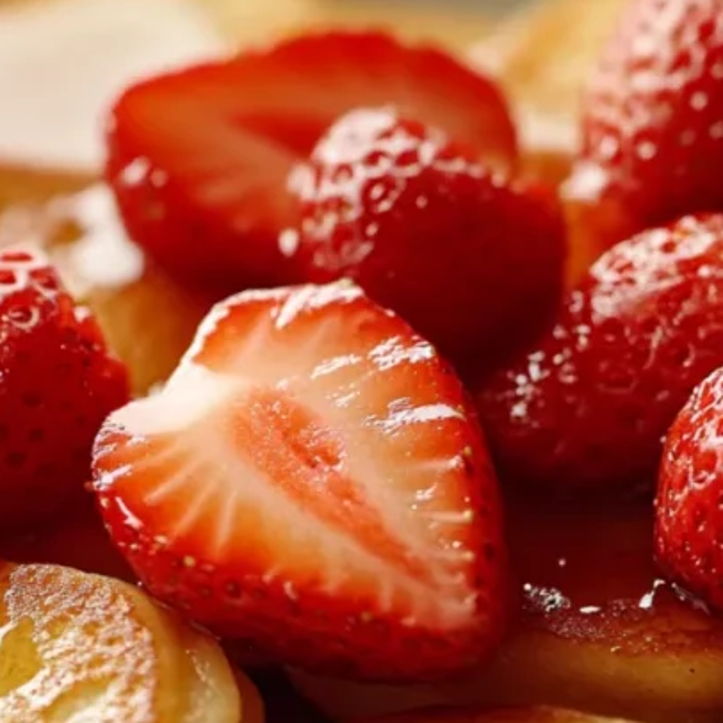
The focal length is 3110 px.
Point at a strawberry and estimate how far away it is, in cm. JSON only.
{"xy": [312, 492], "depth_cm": 22.4}
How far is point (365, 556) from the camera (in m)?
0.221
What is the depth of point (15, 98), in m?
0.299
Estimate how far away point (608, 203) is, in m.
0.262
